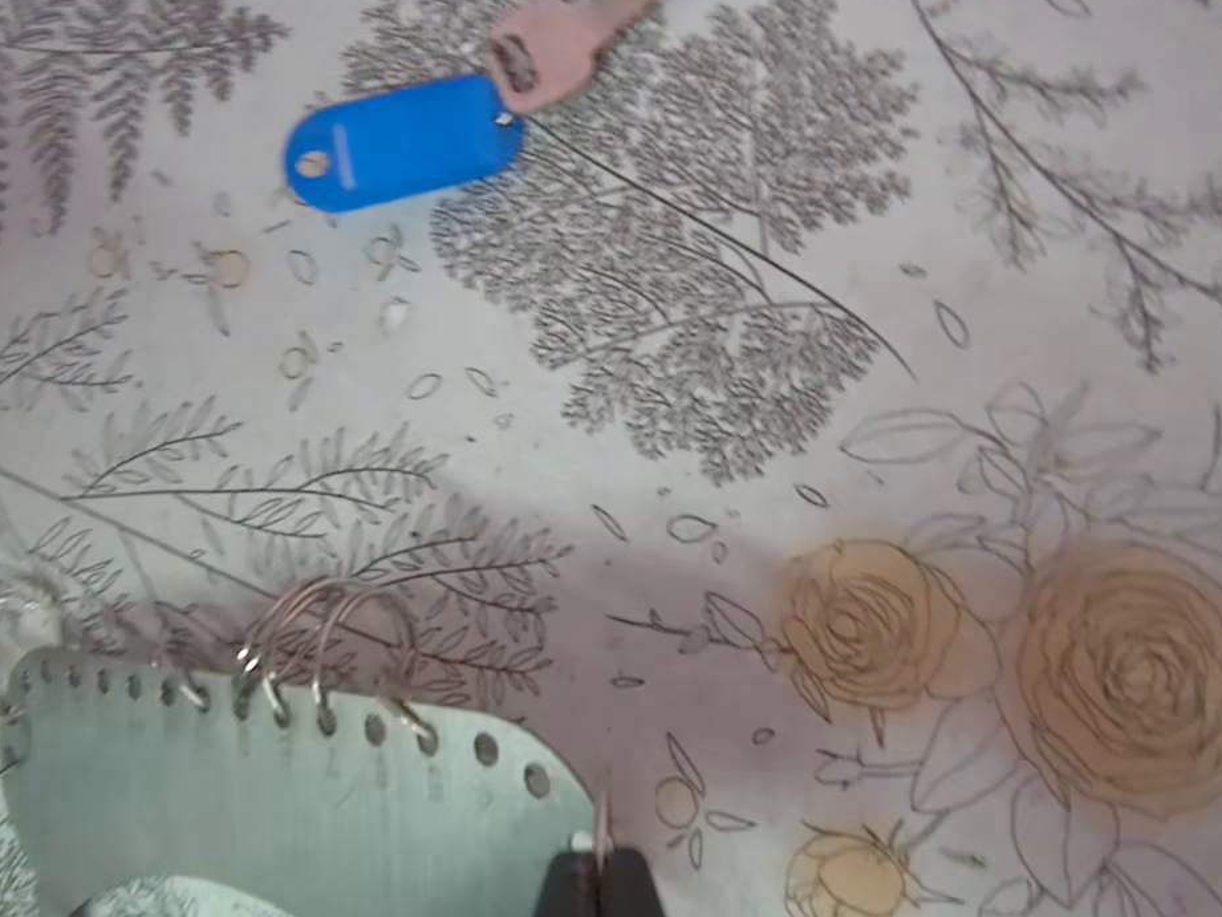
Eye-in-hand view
how long is the blue tag near 414,140
Roughly is fine. Write numbers in words. -> two inches
0.4 inches wide hole, the blue tag near 414,140 pass or not
Return a boolean. -> false
